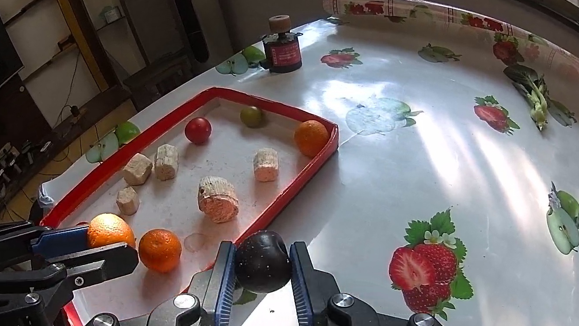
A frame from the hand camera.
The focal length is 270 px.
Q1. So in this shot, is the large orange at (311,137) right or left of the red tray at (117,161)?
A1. Right.

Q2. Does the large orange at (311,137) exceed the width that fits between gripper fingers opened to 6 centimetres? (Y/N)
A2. N.

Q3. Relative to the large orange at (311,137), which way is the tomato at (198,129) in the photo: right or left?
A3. Left.

